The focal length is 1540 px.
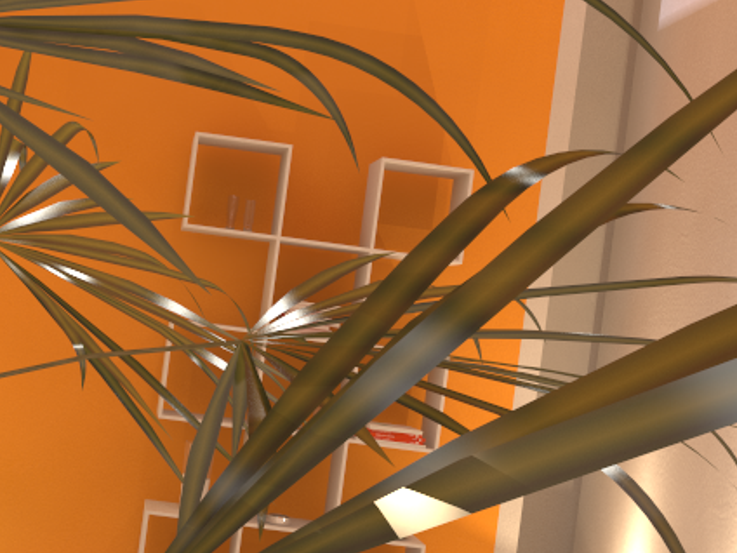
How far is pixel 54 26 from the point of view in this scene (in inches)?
46.9

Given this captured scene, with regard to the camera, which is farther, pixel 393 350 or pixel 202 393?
pixel 202 393

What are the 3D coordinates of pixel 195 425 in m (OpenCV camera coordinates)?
(-0.26, 0.22, 2.27)

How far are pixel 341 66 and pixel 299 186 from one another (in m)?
0.57

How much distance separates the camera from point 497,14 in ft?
22.9

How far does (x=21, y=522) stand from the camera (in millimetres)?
6639

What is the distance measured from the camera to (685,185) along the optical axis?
21.3 ft

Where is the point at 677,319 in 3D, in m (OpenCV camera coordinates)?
(1.23, 0.17, 6.36)

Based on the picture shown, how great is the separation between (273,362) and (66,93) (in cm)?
545

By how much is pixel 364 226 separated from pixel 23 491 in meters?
1.89

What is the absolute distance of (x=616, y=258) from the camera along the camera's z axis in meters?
7.27

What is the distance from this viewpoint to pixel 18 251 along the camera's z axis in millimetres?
2254

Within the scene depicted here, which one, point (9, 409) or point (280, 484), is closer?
point (280, 484)

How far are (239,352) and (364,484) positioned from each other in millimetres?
5200

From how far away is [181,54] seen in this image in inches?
57.2

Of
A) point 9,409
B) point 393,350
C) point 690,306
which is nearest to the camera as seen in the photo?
point 393,350

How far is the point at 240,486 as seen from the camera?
0.80 meters

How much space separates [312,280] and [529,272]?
3.37 feet

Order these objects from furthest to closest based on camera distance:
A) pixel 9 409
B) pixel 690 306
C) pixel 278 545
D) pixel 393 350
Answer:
pixel 9 409 > pixel 690 306 > pixel 393 350 > pixel 278 545

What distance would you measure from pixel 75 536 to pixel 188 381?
84cm

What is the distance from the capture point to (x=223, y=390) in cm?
170

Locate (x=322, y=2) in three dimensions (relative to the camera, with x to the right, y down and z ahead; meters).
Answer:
(-0.21, -1.22, 6.87)

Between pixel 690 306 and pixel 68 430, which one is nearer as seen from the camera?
pixel 690 306
